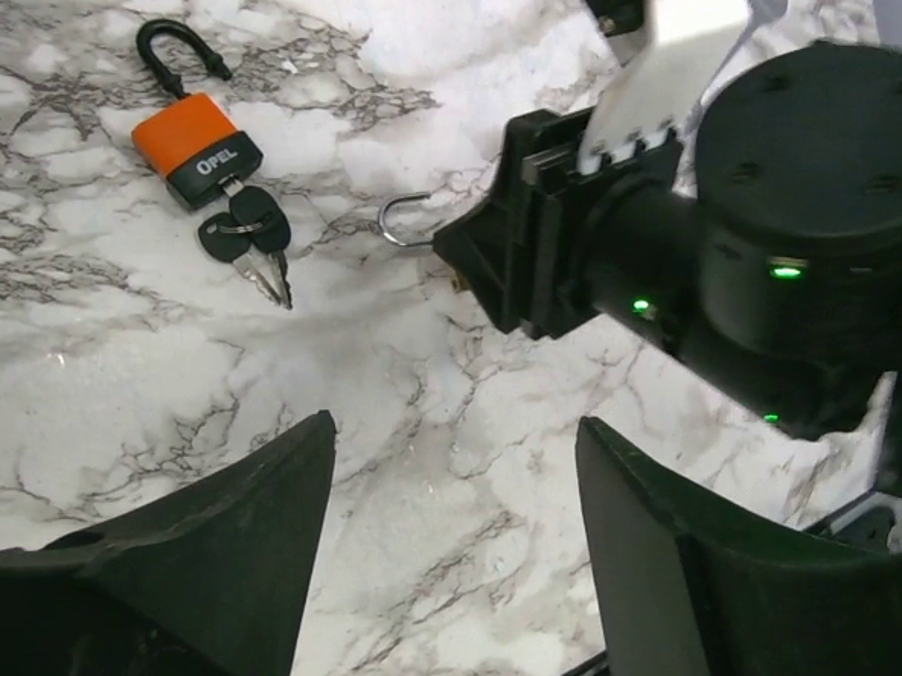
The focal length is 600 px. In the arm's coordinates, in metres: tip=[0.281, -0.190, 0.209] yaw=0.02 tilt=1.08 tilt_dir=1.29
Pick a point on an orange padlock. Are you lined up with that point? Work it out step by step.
Orange padlock: at (188, 136)
Going straight down, the gripper lands at: (291, 430)
Error right in the picture ≈ -0.059 m
Error up in the picture ≈ 0.139 m
Picture right, in the arm's axes = (cos(yaw), sin(yaw)) = (cos(0.02), sin(0.02)) = (1.000, 0.020)
Picture up, in the arm's axes = (-sin(yaw), cos(yaw)) = (-0.020, 1.000)
Move = error right × picture right + error up × picture up = -0.059 × (1.000, 0.020) + 0.139 × (-0.020, 1.000) = (-0.062, 0.138) m
Goal = tip + move = (0.281, -0.190) + (-0.062, 0.138) = (0.219, -0.052) m
Length of the move = √((-0.062)² + 0.138²) = 0.151 m
Lined up (within 0.02 m)? 0.151 ≥ 0.02, so no
